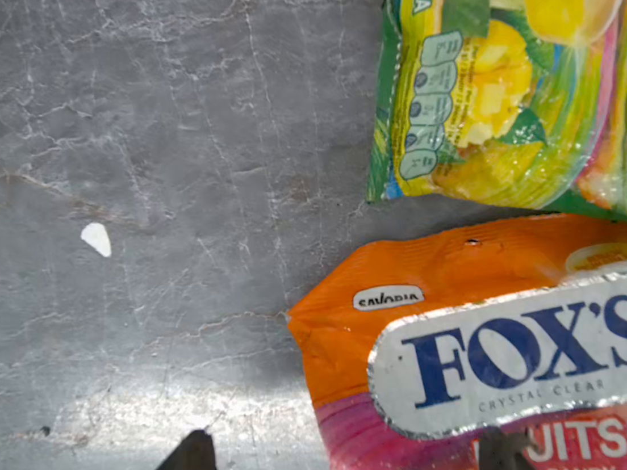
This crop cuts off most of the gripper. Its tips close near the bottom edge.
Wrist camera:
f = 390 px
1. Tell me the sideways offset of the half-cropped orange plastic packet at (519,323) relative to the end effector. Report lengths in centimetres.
Best guess: 5.5 cm right.
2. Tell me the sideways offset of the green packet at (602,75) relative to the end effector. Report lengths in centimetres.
Best guess: 7.3 cm right.
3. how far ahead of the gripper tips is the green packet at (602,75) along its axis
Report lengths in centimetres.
5.1 cm along the approach axis.
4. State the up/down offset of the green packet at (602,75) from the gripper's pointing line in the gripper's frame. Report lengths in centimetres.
The green packet at (602,75) is 7.6 cm up.
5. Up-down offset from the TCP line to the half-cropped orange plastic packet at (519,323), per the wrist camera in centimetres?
It's 1.2 cm up.
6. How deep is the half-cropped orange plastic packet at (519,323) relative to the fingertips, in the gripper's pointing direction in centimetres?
Estimated 3.1 cm.
